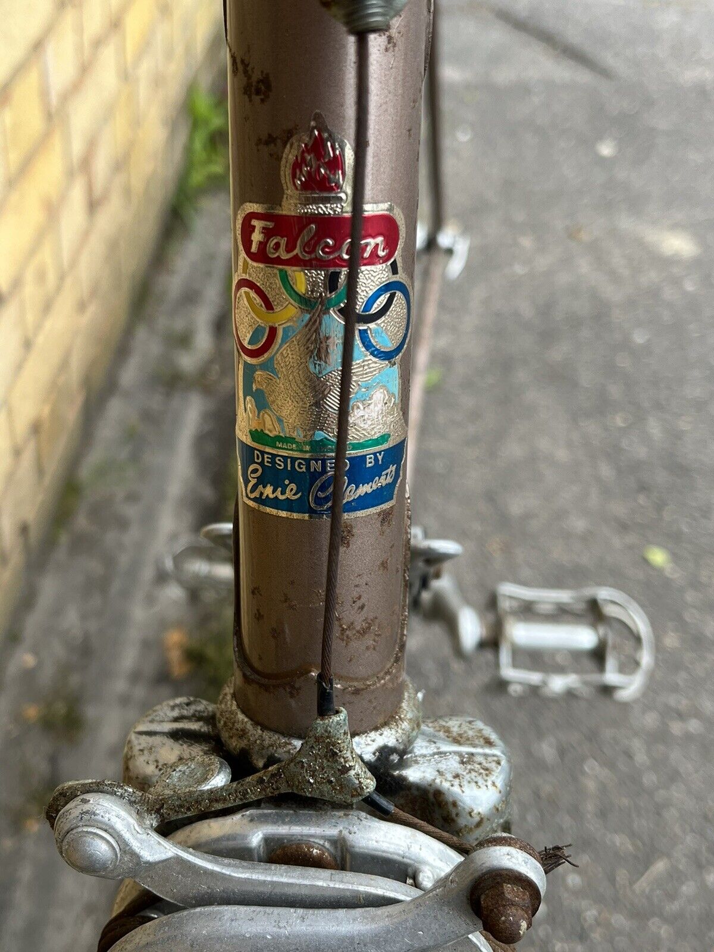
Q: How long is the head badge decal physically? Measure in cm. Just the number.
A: 7.9
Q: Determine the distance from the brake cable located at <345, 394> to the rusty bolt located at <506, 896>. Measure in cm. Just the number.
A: 9.8
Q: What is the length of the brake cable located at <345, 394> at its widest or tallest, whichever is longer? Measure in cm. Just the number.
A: 13.0
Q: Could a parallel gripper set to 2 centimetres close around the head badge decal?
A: no
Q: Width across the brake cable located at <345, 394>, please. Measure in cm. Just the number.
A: 0.2
